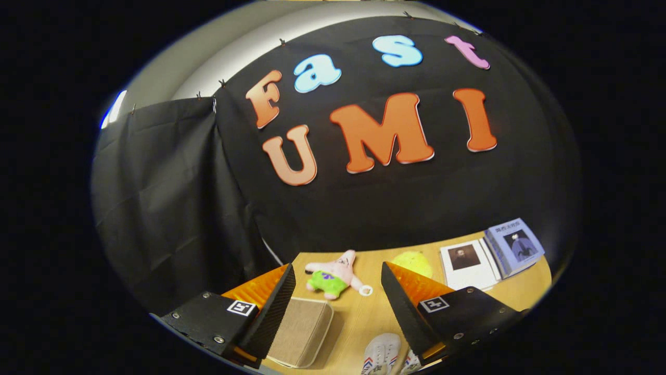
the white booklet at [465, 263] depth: 39 centimeters
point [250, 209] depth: 98 centimeters
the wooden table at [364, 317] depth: 37 centimeters
